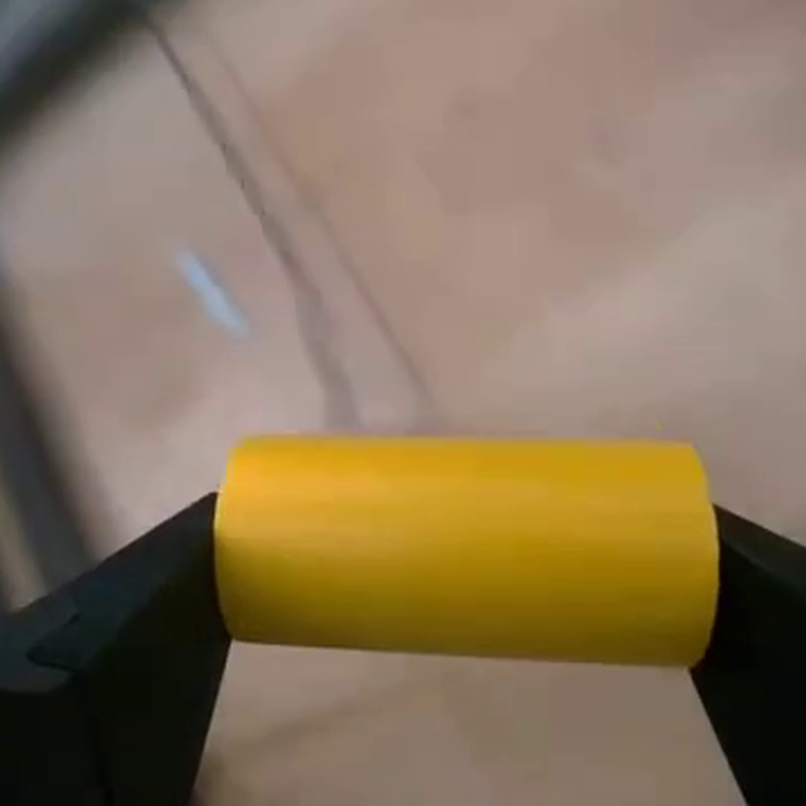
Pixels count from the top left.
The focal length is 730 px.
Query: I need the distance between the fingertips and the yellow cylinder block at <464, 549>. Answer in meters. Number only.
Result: 0.025
